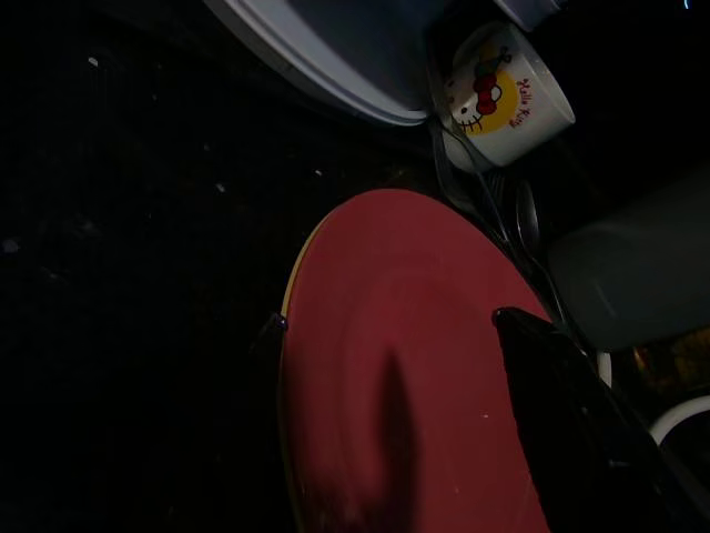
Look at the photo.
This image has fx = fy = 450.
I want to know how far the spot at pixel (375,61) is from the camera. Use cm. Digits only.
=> 26.6
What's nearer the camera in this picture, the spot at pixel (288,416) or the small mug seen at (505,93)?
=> spot at pixel (288,416)
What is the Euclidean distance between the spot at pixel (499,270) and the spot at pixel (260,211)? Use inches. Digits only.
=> 5.5
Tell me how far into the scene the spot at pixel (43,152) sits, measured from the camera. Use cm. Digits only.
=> 13.0
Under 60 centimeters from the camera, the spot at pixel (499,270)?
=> yes
